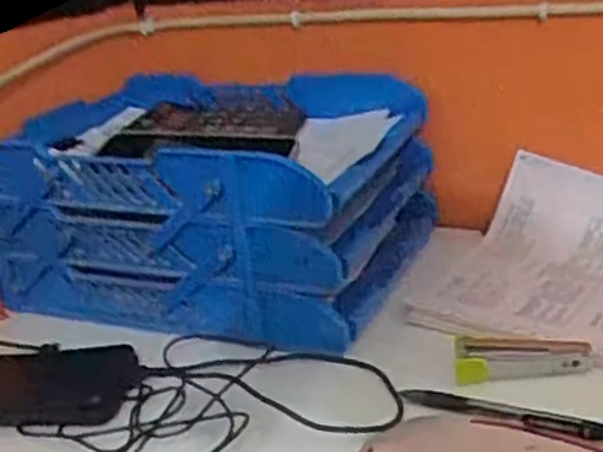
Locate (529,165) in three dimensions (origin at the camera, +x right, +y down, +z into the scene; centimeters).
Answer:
(20.9, -5.5, 76.5)

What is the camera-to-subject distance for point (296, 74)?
87.5cm

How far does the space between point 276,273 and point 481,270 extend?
208 millimetres

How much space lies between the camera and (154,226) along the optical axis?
656 mm

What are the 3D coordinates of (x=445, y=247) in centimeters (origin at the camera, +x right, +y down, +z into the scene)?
(13.4, 2.0, 77.9)

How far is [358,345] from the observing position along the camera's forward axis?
2.106 feet

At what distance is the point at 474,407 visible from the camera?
53.9cm

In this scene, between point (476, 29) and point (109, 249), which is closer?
point (109, 249)

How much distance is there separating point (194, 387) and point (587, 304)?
30.8cm

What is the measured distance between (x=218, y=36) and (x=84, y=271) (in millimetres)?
336

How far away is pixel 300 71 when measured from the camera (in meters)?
0.889

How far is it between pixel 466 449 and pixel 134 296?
31.4cm

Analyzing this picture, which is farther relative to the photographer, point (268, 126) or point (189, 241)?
point (268, 126)

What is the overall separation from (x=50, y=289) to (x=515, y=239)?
413 millimetres

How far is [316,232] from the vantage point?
598 millimetres

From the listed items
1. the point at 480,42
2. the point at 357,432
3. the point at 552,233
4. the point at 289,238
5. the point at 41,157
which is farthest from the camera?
the point at 480,42

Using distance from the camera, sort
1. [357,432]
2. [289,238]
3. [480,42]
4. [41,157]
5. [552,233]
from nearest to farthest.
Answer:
[357,432] < [289,238] < [41,157] < [552,233] < [480,42]

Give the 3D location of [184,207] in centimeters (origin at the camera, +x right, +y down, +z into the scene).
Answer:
(-8.8, -1.4, 63.6)

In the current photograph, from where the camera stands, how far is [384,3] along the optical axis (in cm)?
78.3

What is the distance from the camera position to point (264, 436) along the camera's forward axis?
514 millimetres

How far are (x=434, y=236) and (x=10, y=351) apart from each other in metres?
0.389

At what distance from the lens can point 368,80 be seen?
82.5cm

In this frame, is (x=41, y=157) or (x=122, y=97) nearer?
(x=41, y=157)
